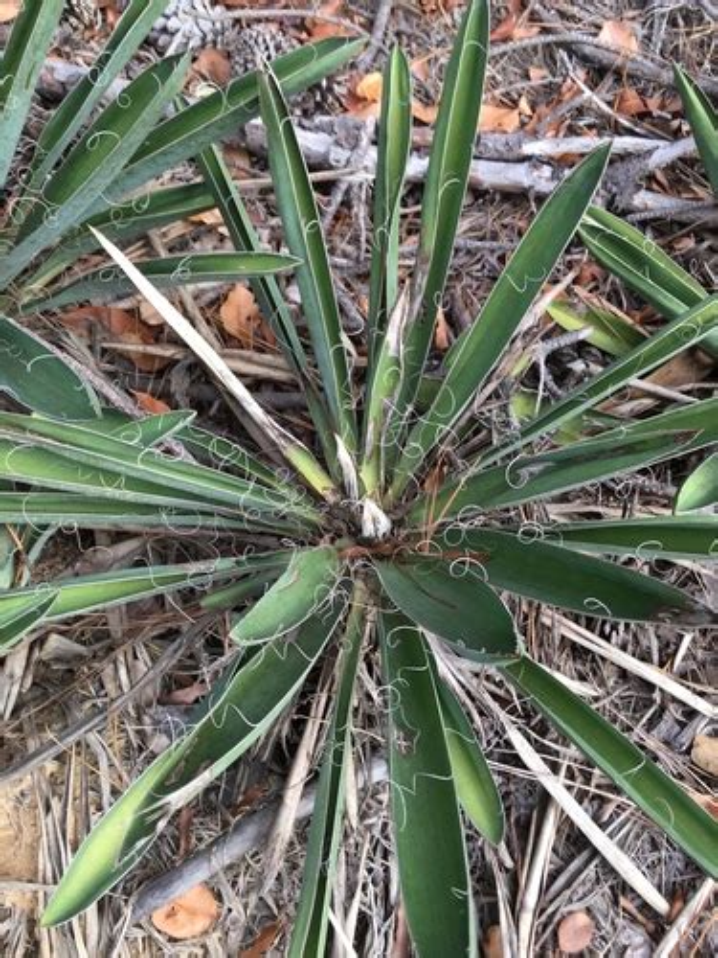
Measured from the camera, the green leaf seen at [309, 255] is 1.3 m away.
